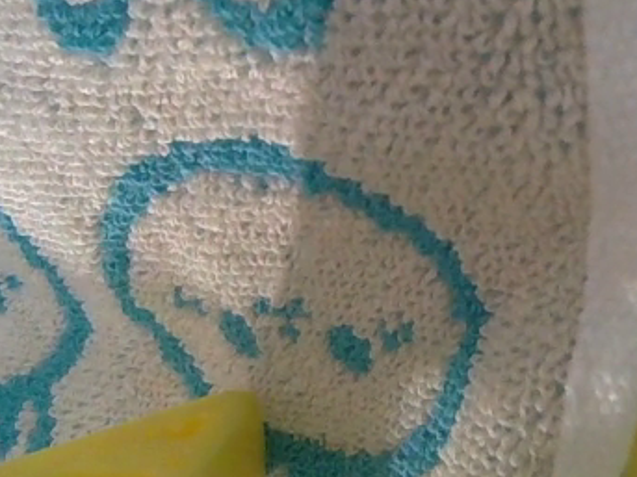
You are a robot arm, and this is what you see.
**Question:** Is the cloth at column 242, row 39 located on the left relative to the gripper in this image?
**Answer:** yes

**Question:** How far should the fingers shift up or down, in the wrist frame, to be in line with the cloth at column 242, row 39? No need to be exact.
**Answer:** 51 mm up

